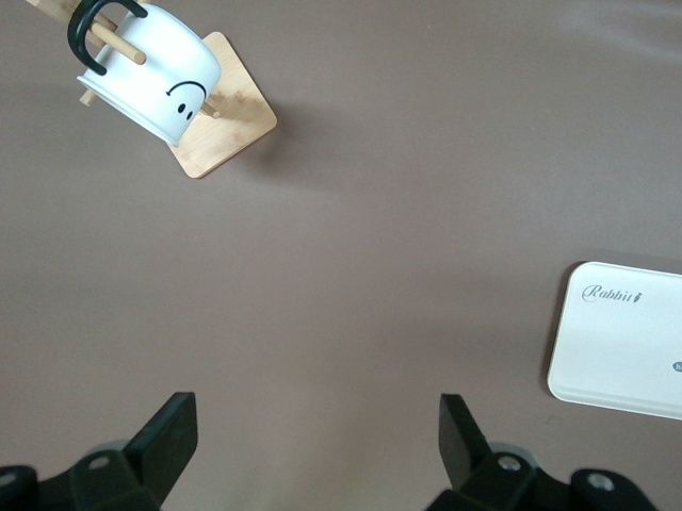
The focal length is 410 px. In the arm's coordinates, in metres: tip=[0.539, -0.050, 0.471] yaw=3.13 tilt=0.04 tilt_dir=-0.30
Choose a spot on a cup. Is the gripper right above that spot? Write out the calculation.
Cup: at (162, 93)
Going straight down, the gripper lands at: (351, 276)
Gap right in the image ~ -0.147 m
Gap up in the image ~ 0.192 m
Image right, in the arm's axes = (cos(yaw), sin(yaw)) = (cos(3.13), sin(3.13)) = (-1.000, 0.012)
Image up, in the arm's axes = (-sin(yaw), cos(yaw)) = (-0.012, -1.000)
Move = gap right * image right + gap up * image up = -0.147 * (-1.000, 0.012) + 0.192 * (-0.012, -1.000) = (0.145, -0.194) m
New position = tip + move = (0.539, -0.050) + (0.145, -0.194) = (0.684, -0.244) m
Length of the move = sqrt(0.145**2 + (-0.194)**2) = 0.242 m
Lined up (within 0.02 m)? 0.242 >= 0.02, so no
